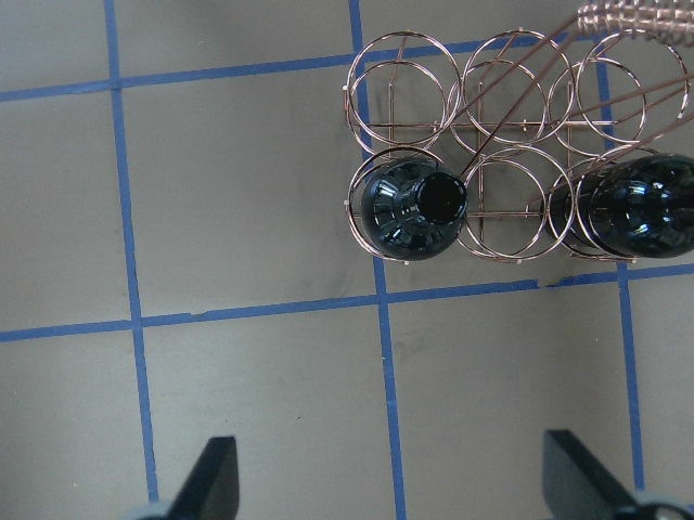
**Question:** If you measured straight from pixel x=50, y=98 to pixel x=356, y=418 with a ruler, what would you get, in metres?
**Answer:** 0.441m.

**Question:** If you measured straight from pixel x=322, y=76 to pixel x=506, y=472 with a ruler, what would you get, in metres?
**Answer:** 0.433m.

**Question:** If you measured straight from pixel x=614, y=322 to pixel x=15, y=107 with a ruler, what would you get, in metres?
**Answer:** 0.631m.

